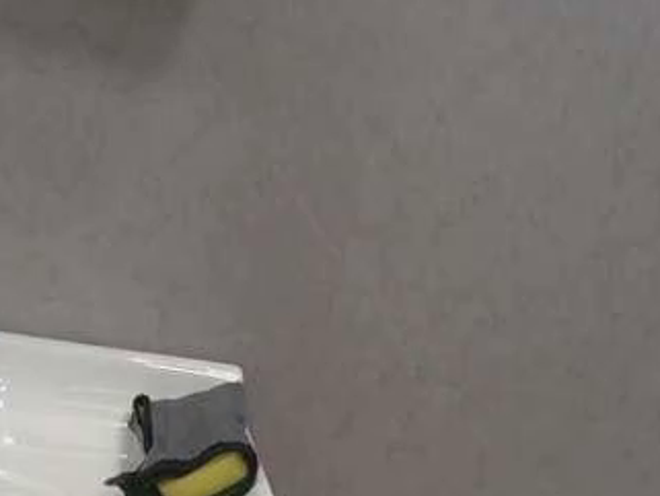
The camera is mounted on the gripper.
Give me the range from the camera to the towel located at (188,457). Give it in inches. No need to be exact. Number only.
23
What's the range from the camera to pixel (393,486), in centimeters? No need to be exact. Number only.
83
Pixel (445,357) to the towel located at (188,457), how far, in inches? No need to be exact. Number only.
13
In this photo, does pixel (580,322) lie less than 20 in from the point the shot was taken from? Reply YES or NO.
NO
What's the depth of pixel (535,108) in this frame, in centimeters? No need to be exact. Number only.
79
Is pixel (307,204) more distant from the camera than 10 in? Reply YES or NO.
YES
